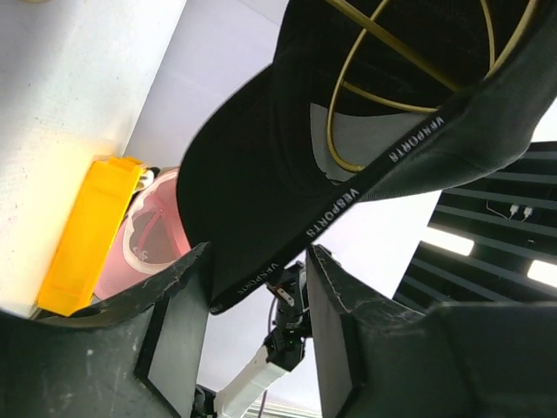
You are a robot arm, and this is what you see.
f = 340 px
how far to the yellow tray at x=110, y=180 from the fingertips
Answer: Around 390 mm
